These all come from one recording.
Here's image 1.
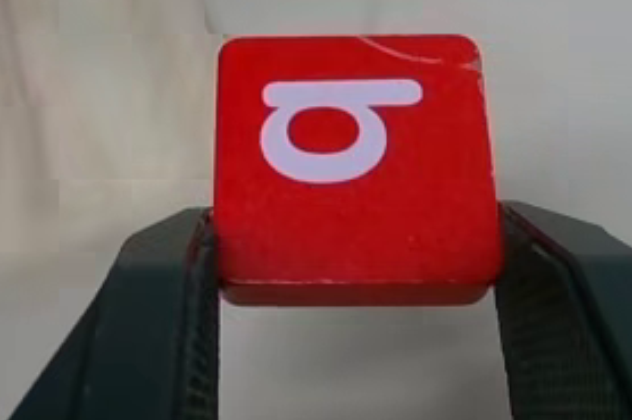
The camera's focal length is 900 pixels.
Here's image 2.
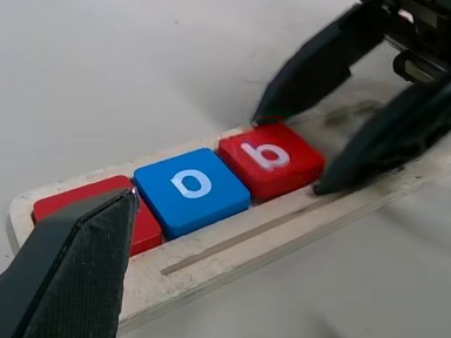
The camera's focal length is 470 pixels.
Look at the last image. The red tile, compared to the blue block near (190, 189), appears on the right side in the image.
